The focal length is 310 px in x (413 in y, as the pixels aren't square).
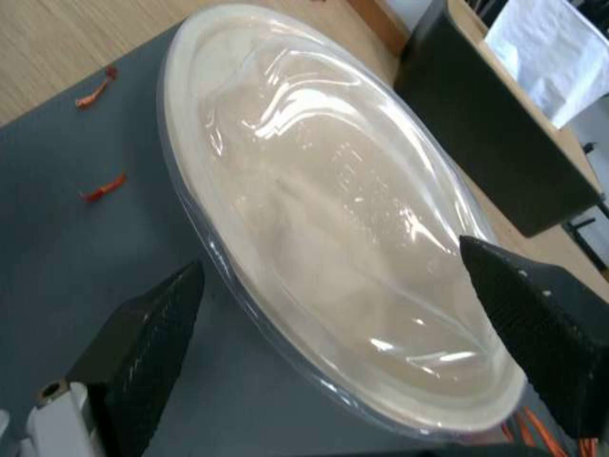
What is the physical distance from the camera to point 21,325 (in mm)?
133

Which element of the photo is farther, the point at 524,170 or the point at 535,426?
the point at 524,170

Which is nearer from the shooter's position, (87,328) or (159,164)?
(87,328)

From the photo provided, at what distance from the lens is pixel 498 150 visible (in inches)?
13.55

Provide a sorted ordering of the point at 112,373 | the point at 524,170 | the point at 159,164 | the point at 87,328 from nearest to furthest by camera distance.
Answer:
the point at 112,373 < the point at 87,328 < the point at 159,164 < the point at 524,170

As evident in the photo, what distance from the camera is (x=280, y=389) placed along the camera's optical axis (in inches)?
6.83

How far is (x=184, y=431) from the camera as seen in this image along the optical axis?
144 mm

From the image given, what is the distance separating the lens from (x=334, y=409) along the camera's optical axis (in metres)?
0.184

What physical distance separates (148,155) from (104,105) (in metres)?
0.038

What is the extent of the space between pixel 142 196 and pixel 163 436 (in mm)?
102

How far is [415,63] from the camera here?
1.055ft

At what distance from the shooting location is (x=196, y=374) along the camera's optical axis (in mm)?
157

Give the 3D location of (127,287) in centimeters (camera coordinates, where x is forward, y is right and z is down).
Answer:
(15.8, -9.1, 2.2)

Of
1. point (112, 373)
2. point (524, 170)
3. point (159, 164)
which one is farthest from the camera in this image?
point (524, 170)

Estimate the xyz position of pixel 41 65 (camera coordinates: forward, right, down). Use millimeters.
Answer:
(189, -162, -77)

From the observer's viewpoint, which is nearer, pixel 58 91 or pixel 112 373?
pixel 112 373

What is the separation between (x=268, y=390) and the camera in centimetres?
17.0

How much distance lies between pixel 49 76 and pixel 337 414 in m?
0.234

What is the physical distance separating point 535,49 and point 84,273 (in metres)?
0.428

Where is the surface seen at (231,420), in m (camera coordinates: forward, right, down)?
(0.155, -0.036, 0.072)

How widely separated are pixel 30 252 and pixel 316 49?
19.1cm

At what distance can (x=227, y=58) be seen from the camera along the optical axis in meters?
0.188

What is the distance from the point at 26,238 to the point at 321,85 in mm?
186
